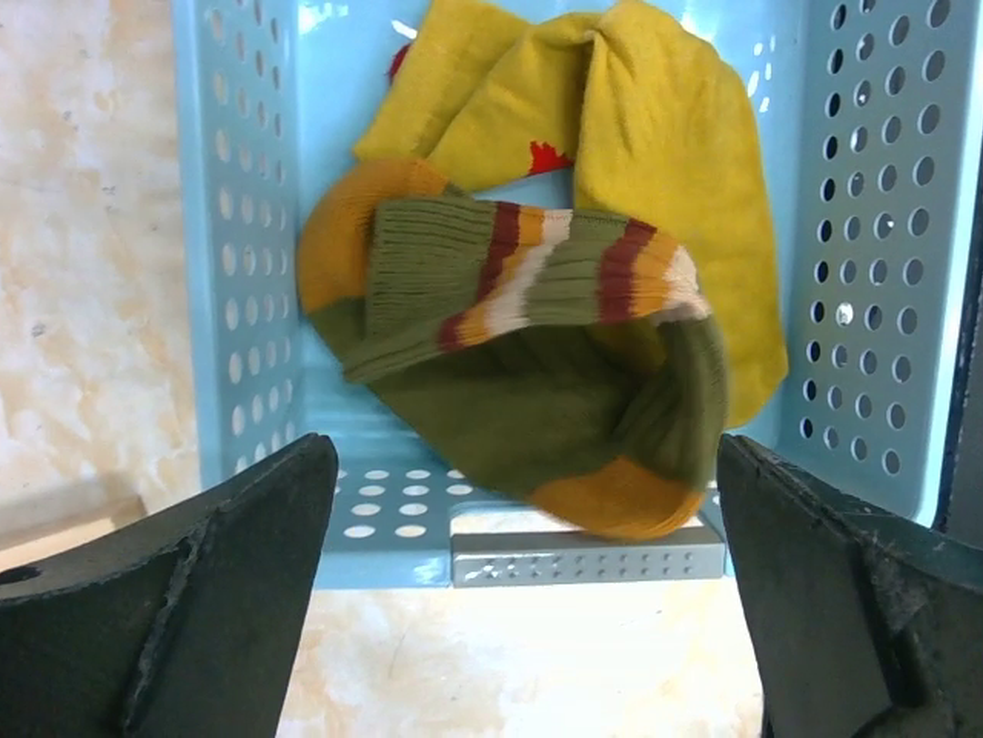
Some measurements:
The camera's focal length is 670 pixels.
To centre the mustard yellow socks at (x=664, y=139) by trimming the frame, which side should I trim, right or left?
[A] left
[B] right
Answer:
[A]
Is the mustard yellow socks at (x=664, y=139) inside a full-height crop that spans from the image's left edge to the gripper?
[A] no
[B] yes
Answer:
[A]
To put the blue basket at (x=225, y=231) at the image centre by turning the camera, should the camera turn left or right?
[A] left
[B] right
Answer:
[A]
